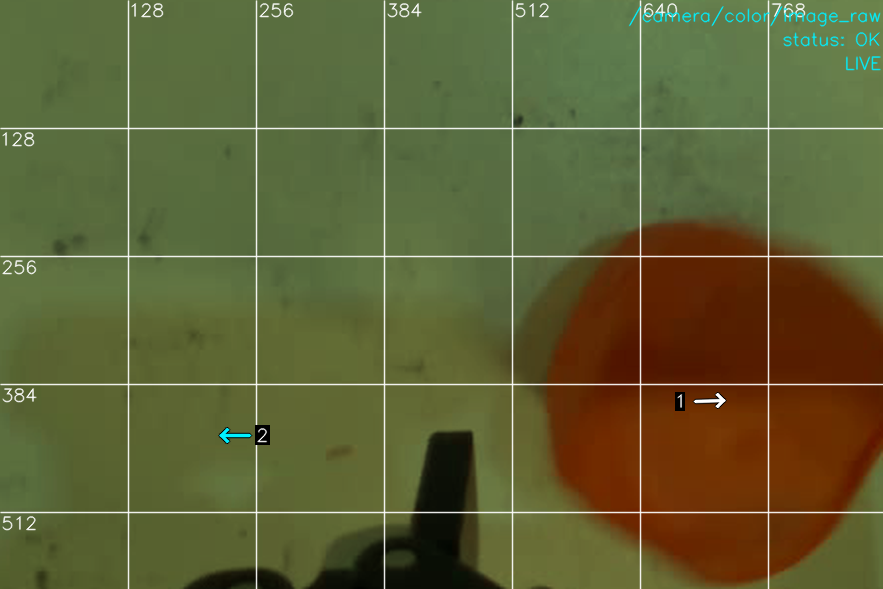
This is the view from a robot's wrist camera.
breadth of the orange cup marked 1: 7 centimeters
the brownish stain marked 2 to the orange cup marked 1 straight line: 10 centimeters
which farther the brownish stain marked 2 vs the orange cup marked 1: the brownish stain
